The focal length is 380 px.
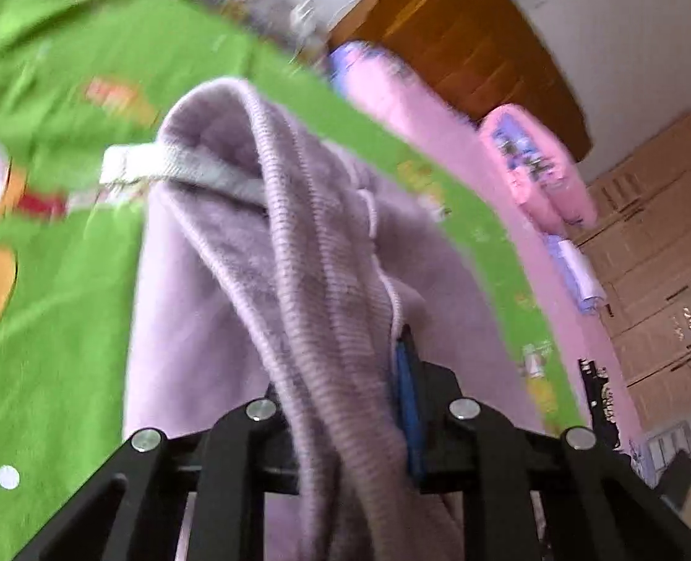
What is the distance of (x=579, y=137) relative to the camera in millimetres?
1957

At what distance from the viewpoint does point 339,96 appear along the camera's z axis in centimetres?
50.1

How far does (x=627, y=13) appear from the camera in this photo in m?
1.245

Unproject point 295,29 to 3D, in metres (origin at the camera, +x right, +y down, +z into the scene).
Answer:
(-0.178, -0.822, 1.061)

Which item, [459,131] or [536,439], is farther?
[459,131]

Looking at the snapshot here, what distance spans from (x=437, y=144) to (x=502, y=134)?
682mm

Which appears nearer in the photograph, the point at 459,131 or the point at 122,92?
the point at 122,92

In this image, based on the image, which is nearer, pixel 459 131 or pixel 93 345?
pixel 93 345

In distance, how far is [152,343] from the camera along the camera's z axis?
146mm

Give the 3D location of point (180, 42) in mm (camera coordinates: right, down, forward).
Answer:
(-172, -236, 305)

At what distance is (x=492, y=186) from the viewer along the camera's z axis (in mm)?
1267

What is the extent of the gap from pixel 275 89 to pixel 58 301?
336mm

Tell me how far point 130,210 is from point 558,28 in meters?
2.074

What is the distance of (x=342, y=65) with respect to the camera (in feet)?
3.849

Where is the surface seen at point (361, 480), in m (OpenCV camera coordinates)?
(0.003, 0.042, 0.072)

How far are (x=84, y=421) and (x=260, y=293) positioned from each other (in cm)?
11.5

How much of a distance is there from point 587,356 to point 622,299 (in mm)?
1557

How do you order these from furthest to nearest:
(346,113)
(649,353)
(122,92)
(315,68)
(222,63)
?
(649,353)
(315,68)
(346,113)
(222,63)
(122,92)

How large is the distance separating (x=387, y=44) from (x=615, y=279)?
2279mm

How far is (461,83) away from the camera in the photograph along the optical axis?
1480mm

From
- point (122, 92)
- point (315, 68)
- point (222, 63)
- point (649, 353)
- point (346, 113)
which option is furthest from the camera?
point (649, 353)

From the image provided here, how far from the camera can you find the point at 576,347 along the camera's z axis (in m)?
1.088

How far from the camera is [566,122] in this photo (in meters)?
1.831
